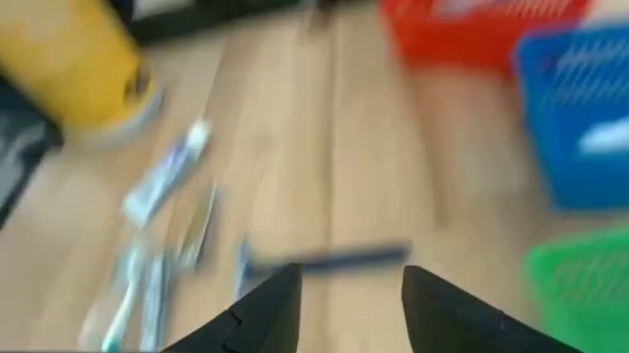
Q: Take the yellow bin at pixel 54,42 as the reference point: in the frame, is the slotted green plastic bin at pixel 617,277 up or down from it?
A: Down.
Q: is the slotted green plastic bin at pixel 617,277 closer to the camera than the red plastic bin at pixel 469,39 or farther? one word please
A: Closer.
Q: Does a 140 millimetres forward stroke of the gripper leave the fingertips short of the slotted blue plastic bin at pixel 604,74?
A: Yes.
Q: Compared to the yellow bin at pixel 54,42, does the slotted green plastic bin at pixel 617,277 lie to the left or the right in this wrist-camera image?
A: Right.
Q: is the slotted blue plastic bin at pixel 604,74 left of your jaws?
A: No.
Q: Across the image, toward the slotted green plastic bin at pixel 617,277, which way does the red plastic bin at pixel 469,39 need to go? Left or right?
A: Right.
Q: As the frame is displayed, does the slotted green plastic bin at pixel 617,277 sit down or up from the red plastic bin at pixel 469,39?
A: Down.
